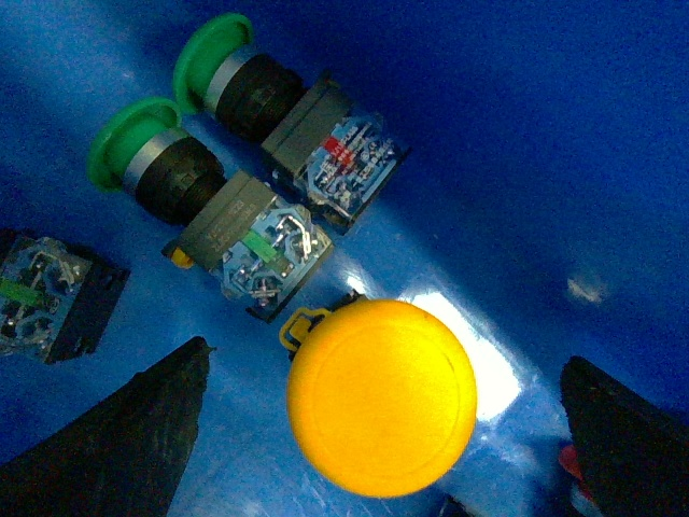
Operator: Teleop here, how wide is the yellow cap @ [381, 387] so I can set the jaws in centimetres? No need to be exact.
Robot: 4 centimeters
